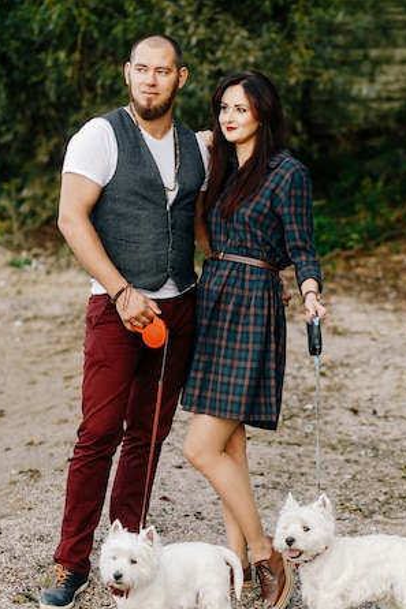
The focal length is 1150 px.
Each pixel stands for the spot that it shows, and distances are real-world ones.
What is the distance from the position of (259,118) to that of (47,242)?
7637 millimetres

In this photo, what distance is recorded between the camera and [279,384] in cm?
438

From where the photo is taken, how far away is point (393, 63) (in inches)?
493

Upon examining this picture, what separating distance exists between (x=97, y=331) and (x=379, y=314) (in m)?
5.87

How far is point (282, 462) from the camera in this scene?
6577mm

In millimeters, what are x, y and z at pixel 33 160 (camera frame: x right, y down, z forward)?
(-1772, -1507, 12161)

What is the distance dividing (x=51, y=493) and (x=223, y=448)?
177 cm

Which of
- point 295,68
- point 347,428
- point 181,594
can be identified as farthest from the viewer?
point 295,68

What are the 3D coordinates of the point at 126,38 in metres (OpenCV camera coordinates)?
(-0.68, -2.36, 10.33)

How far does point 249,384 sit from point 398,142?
889 centimetres

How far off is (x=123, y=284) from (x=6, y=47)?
7.37 meters

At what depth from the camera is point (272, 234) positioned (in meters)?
4.30

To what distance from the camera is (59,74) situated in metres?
10.8

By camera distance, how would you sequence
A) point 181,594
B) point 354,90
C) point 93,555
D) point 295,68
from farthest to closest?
point 354,90, point 295,68, point 93,555, point 181,594

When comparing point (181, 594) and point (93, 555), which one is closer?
point (181, 594)

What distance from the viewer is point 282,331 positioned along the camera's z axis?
4376mm

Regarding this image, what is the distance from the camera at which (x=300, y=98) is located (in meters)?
11.2

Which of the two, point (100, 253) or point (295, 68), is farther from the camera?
point (295, 68)

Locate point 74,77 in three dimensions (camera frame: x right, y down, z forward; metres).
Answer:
(-1.19, -2.11, 10.81)

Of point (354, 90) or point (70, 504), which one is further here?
point (354, 90)

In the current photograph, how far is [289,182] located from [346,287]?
6325 millimetres

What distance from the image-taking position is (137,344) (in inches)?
168

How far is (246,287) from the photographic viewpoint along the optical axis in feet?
14.1
